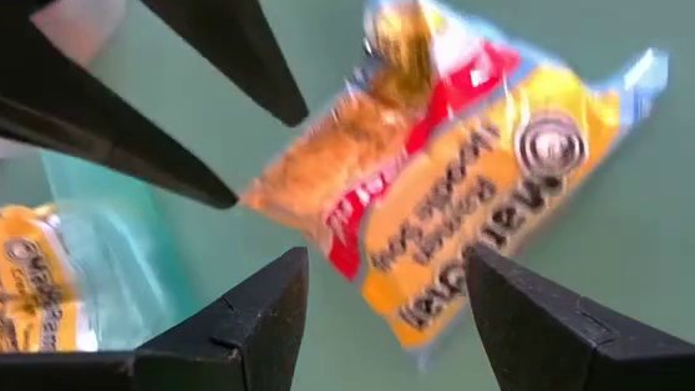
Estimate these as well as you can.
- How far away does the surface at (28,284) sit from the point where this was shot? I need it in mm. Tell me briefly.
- In camera coordinates, the surface at (28,284) has a depth of 229 millimetres.
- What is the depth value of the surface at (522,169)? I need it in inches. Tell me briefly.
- The surface at (522,169) has a depth from the camera of 5.2 inches.
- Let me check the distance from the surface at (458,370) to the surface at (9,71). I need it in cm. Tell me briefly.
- Between the surface at (458,370) and the surface at (9,71), the distance is 18.8 centimetres.
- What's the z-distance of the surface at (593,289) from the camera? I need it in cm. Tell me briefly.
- Seen from the camera, the surface at (593,289) lies at a depth of 15.3 centimetres.
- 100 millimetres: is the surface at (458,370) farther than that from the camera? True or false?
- True.
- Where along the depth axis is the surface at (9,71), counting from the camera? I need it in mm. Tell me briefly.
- The camera sees the surface at (9,71) at a depth of 89 millimetres.
